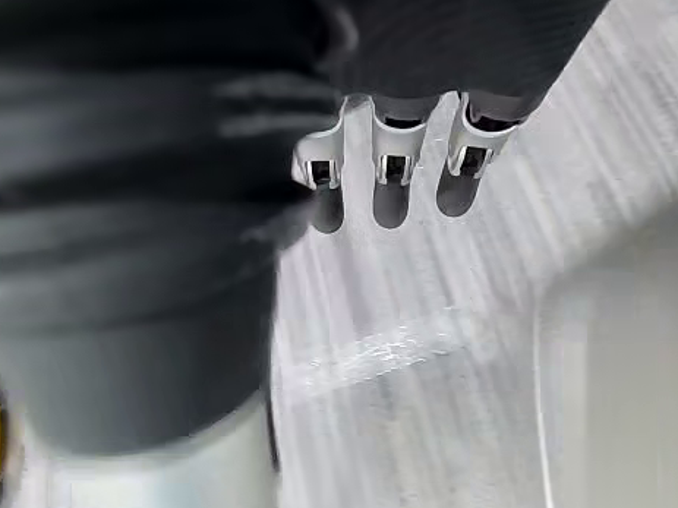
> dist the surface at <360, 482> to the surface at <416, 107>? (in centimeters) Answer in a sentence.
The actual distance between the surface at <360, 482> and the surface at <416, 107> is close to 57.2 cm.
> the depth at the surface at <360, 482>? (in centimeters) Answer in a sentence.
The z-distance from the camera to the surface at <360, 482> is 57.2 cm.
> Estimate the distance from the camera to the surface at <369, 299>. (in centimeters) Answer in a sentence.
From where the picture was taken, the surface at <369, 299> is about 63.2 cm away.
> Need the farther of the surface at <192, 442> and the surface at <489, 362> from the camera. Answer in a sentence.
Between the surface at <192, 442> and the surface at <489, 362>, the object deeper in the scene is the surface at <489, 362>.
